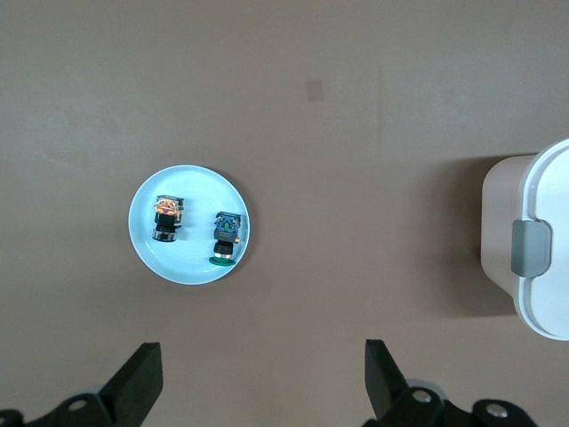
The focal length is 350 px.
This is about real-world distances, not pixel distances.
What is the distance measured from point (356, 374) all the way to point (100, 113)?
0.579 meters

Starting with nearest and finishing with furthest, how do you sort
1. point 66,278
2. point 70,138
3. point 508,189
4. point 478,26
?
point 508,189 → point 478,26 → point 70,138 → point 66,278

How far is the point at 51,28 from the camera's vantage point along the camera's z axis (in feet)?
1.620

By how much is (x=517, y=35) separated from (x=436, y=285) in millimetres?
383

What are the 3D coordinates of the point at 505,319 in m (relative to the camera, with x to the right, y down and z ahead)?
(0.355, 0.166, 0.555)

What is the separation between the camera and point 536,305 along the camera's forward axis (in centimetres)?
39.1

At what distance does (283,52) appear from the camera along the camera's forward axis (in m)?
0.494

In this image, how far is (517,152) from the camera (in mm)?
512

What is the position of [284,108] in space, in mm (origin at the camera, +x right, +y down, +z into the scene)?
(-4, -159, 507)

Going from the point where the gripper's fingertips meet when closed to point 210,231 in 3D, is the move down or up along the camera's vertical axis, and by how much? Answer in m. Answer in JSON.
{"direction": "up", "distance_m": 0.040}

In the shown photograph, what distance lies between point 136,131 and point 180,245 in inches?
7.28

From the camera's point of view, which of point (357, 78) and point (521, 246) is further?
point (357, 78)

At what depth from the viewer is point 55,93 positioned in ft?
1.669

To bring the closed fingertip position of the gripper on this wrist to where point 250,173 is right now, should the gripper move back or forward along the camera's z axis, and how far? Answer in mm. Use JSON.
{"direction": "forward", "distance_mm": 360}

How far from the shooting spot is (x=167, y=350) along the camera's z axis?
57.5cm

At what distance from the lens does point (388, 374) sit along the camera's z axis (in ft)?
0.390

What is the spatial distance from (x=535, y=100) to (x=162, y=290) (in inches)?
25.12

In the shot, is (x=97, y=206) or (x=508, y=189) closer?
(x=508, y=189)

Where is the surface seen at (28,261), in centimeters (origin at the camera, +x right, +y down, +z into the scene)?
(-41.9, 7.1, 55.3)

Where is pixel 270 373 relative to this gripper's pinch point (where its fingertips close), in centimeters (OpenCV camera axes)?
(-1.8, 20.1, 41.5)

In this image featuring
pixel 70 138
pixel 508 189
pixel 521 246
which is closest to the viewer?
pixel 521 246

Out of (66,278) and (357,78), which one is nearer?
(357,78)

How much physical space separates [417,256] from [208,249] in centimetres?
32.8

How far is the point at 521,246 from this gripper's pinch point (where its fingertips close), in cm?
35.1

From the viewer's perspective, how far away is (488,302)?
55.1cm

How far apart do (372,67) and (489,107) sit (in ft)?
0.596

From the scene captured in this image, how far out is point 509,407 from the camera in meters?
0.094
